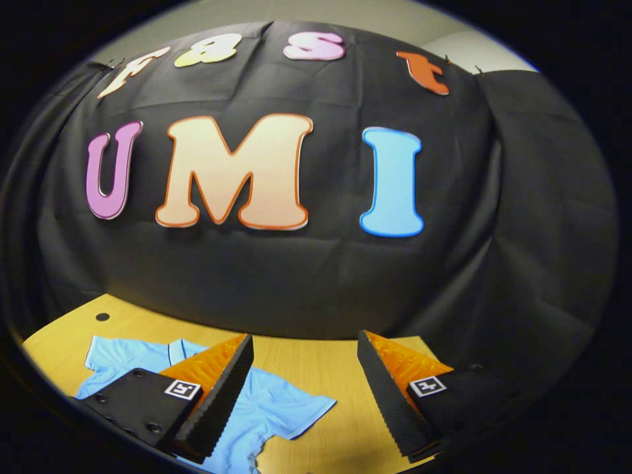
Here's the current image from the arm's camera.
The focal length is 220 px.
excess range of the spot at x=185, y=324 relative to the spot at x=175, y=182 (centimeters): 6
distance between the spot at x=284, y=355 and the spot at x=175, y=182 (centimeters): 53
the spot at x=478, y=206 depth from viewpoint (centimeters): 52
